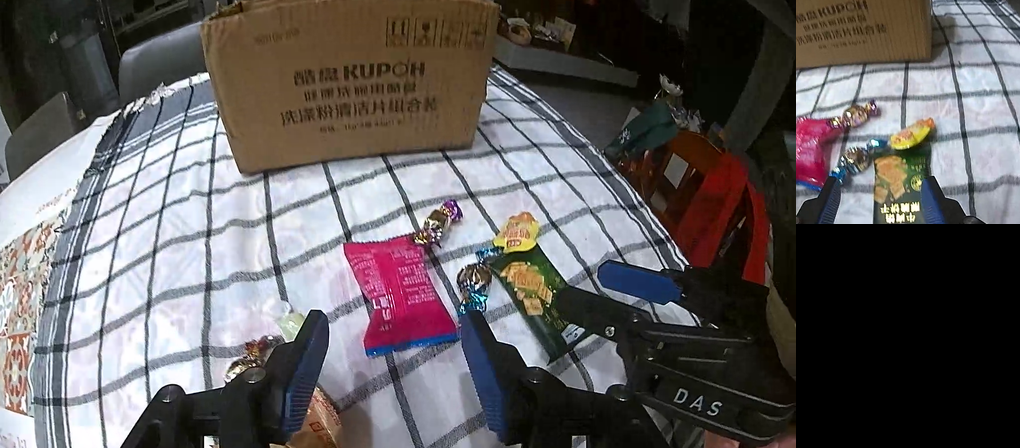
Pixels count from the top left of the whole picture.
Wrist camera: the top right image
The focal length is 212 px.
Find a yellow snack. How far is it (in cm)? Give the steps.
Location: (912, 136)
Edges: (891, 148), (934, 122)
Span in pixels = √((934 - 891)² + (148 - 122)²) = 50 px
True span ≈ 4.6 cm
Depth = focal length · true span / span in pixels = 212 · 4.6 / 50 = 19.5 cm
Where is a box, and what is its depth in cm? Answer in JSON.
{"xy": [850, 14], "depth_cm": 22.3}
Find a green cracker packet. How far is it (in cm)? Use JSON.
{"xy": [899, 190], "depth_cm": 16.2}
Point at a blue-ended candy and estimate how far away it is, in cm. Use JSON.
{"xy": [857, 158], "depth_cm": 18.7}
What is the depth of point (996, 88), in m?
0.214
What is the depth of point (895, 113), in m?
0.225
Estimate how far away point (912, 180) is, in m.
0.165
